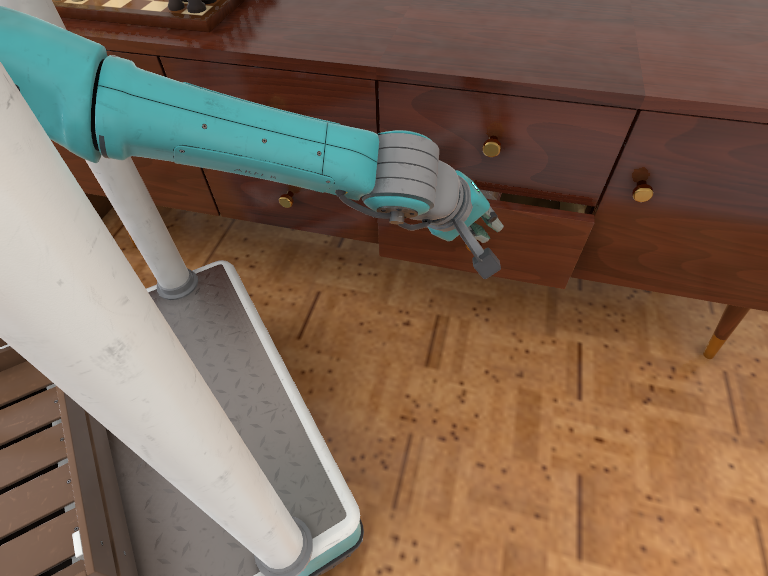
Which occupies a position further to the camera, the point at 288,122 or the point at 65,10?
the point at 65,10

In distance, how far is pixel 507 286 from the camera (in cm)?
119.0

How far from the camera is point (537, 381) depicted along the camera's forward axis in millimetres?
1023

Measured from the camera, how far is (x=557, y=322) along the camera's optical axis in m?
1.118

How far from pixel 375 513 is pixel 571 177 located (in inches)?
26.33

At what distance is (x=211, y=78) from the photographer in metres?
0.733

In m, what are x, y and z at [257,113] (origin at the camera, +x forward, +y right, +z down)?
(0.400, -0.107, -0.148)

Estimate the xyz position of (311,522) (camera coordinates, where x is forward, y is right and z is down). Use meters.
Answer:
(0.636, -0.098, 0.316)

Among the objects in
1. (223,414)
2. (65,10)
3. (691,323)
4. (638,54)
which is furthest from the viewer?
(691,323)

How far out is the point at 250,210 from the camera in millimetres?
947

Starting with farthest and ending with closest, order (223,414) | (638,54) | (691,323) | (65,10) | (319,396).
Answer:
1. (691,323)
2. (319,396)
3. (65,10)
4. (638,54)
5. (223,414)

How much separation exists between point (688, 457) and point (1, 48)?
114.8 centimetres

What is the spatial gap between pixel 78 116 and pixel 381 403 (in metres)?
0.781

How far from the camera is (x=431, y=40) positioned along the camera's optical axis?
698 millimetres

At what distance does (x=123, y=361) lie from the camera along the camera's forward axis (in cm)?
20.9

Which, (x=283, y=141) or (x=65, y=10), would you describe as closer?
(x=283, y=141)

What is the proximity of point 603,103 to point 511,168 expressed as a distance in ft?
0.499

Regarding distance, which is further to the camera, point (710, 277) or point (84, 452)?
point (710, 277)

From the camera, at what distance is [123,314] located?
0.199 meters

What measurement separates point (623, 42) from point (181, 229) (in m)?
1.151

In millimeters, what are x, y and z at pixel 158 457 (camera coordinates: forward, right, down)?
(279, -133, 100)

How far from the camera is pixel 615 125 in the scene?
2.064 ft

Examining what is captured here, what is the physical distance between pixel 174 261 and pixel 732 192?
0.879m
